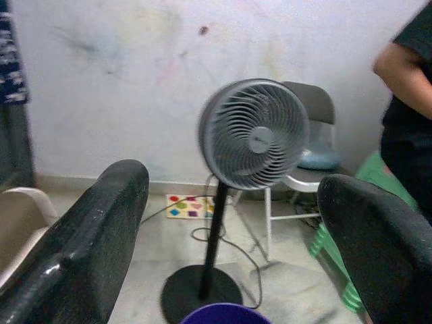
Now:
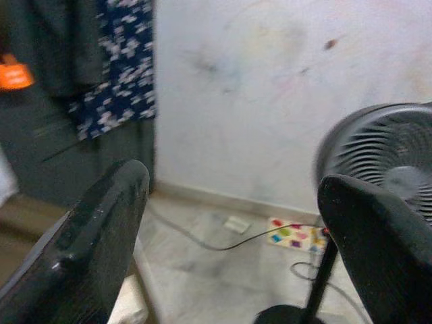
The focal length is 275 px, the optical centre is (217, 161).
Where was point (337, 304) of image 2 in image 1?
[230, 255]
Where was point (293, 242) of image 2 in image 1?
[190, 213]
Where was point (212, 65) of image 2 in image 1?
[90, 45]
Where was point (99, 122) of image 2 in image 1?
out of view
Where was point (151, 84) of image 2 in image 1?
[15, 63]
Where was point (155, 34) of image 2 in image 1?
[11, 4]
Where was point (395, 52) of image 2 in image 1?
[255, 40]
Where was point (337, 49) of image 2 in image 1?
[210, 35]
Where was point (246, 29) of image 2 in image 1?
[122, 9]
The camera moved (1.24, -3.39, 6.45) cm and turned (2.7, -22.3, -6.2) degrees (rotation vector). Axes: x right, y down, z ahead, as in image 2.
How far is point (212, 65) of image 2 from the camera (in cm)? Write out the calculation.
Same point in image 1: (90, 45)
Lens distortion: small
Without the rotation = (90, 45) rotated by (-2.7, 22.3, 6.2) degrees = (217, 63)
Disparity in x = 217 − 212 = 5 px, too small to triangulate
Depth by eye ≈ 115.2 cm
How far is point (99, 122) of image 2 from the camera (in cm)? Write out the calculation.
Same point in image 1: out of view, so can't triangulate
Depth by eye ≈ 81.7 cm
